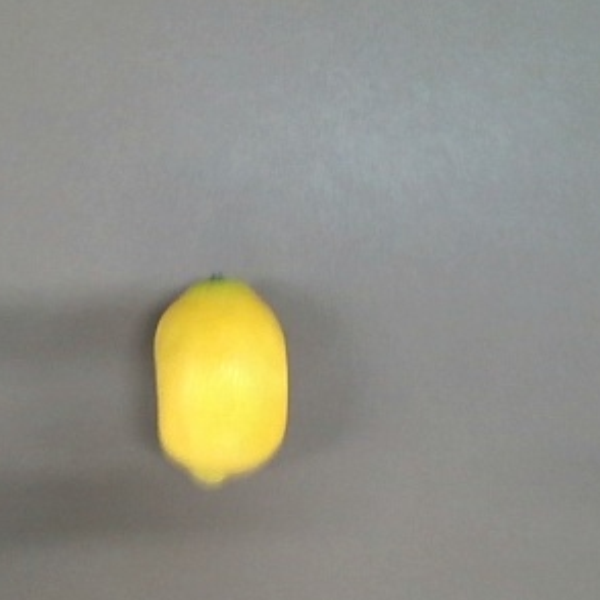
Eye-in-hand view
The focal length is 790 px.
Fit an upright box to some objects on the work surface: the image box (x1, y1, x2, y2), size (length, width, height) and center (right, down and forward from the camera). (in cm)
- yellow lemon: [155, 276, 288, 486]; [8.4, 5.3, 5.7]; [-3.4, 3.4, 34.3] cm

